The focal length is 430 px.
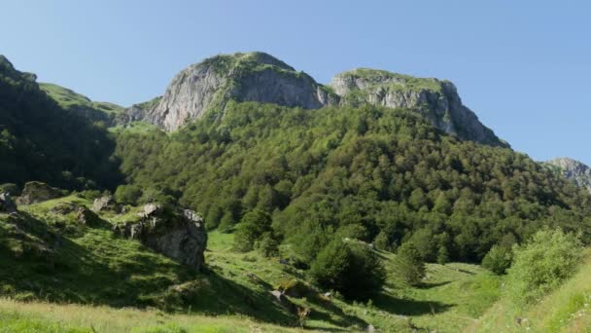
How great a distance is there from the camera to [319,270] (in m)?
59.8

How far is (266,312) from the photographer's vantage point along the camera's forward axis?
33406 mm

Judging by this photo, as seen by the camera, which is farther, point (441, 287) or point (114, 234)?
point (441, 287)

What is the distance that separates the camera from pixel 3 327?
10703 millimetres

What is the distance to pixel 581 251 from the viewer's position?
98.2ft

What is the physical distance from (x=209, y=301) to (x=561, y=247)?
25233mm

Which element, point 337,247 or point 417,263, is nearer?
point 337,247

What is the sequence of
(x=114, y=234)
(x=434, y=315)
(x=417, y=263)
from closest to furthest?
(x=114, y=234) → (x=434, y=315) → (x=417, y=263)

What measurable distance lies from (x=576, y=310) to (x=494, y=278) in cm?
6011

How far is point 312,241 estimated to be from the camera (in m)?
72.8

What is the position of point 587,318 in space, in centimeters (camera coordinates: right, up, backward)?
(748, -390, -1102)

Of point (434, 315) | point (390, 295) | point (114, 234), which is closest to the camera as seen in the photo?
point (114, 234)

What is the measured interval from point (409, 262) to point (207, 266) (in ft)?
144

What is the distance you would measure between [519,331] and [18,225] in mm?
28731

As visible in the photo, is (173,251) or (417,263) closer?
(173,251)

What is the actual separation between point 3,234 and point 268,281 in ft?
93.0

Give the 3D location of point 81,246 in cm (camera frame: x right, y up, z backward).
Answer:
(-1474, -551, -2958)

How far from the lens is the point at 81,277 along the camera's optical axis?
2612 cm

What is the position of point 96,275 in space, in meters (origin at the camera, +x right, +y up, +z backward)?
(-12.52, -6.83, -27.09)

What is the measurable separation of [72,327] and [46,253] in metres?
17.1

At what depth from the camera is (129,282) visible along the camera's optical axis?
27562 mm

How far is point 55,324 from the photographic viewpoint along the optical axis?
1166 centimetres

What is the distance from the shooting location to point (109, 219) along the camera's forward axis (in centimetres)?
3656
